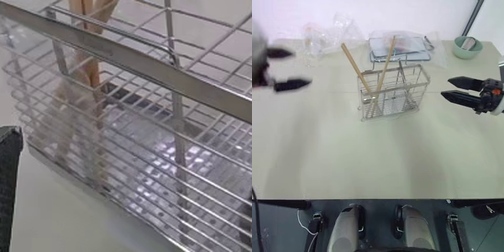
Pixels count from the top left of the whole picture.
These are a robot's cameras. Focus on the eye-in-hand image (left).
In camera coordinates, point (101, 230) has a depth of 30.3 cm.
The depth at point (17, 65) is 29.7 cm.
The distance from the camera to point (84, 197) comes out to 32.3 cm.
Point (232, 95) is at a depth of 17.4 cm.
The depth at point (107, 214) is 31.1 cm.
The estimated depth of point (88, 168) from the camera is 31.4 cm.
The z-distance from the camera to point (32, 27) is 25.1 cm.
